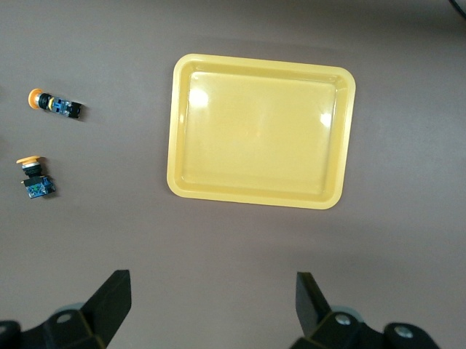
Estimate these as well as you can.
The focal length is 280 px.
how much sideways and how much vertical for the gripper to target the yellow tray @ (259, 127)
Right 6.3 cm, up 10.8 cm

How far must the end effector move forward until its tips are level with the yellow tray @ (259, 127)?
Approximately 40.0 cm

